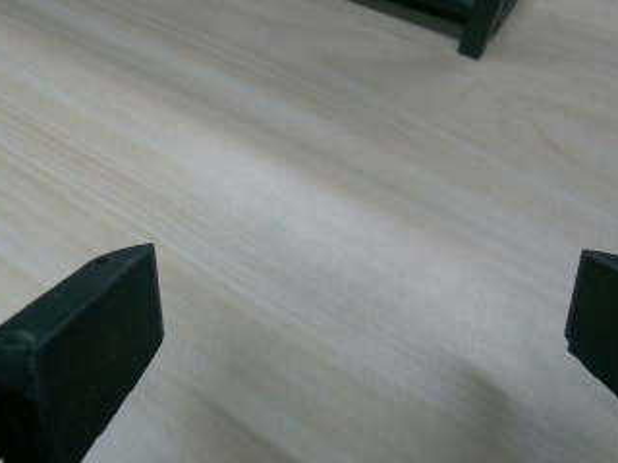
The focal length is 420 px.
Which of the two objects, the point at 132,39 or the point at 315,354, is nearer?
the point at 315,354

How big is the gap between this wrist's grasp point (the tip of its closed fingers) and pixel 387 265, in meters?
0.02

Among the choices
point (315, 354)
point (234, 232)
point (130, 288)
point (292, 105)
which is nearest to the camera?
point (130, 288)

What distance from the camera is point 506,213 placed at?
0.455 ft

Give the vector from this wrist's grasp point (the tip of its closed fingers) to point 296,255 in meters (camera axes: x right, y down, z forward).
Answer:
(-0.017, 0.001, 0.019)

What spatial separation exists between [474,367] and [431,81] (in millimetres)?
116

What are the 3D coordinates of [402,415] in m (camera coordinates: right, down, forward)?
(0.024, 0.047, 0.107)

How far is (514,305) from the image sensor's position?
0.399 ft

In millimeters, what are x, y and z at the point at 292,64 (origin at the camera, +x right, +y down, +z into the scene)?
(-7, -71, 179)

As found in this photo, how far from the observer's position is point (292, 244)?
133 millimetres

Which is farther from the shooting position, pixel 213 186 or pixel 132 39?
pixel 132 39

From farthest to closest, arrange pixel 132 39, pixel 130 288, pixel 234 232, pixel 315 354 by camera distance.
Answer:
pixel 132 39 → pixel 234 232 → pixel 315 354 → pixel 130 288

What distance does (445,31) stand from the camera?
0.623 feet

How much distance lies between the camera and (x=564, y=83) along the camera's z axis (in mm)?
172

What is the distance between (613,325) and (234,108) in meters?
0.14

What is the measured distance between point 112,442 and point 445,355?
0.289 ft

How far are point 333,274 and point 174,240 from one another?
2.02 inches

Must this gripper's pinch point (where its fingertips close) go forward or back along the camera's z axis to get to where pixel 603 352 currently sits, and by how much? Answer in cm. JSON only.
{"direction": "back", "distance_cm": 3.6}

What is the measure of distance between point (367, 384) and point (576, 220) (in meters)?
0.09

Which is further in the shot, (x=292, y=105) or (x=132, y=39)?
(x=132, y=39)

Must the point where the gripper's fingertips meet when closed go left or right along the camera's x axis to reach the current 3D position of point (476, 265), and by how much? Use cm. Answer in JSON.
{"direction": "right", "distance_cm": 3.9}

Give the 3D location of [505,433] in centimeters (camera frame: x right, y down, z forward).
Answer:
(5.0, 5.1, 10.4)

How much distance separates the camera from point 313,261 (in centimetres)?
13.0

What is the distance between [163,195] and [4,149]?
0.06 m

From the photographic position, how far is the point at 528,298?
12.3 centimetres

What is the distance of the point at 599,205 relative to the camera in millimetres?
140

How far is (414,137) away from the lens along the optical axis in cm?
15.7
